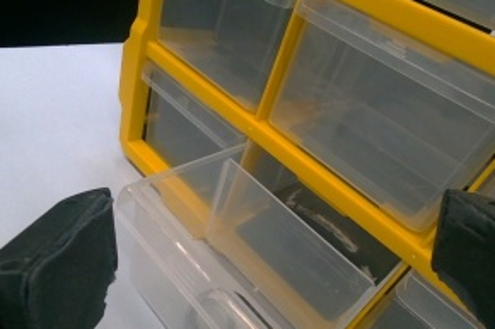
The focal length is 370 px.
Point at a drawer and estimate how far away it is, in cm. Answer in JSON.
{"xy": [400, 116], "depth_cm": 18.0}
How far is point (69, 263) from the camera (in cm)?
7.0
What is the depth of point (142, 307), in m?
0.25
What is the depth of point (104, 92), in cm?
43.9
